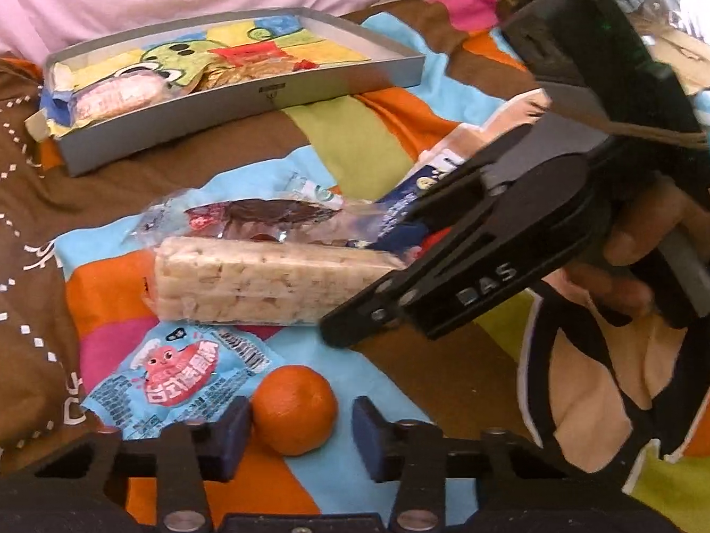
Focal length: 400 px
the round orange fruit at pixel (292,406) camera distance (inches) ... 5.8
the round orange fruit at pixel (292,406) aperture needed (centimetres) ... 3.4
